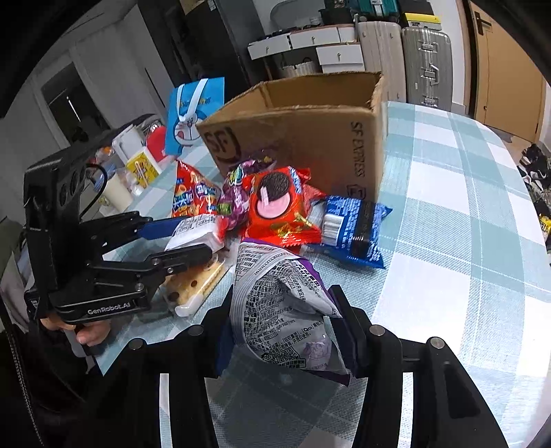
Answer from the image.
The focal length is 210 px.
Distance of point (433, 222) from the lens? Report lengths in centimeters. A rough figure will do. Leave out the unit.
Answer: 17
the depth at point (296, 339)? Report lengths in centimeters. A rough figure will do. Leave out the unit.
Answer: 9
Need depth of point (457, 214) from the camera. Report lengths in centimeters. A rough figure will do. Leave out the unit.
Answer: 17
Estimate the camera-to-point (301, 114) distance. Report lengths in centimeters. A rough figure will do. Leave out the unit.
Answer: 15
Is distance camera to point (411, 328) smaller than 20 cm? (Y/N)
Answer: Y
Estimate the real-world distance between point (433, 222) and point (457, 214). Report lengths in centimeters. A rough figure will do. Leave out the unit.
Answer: 4
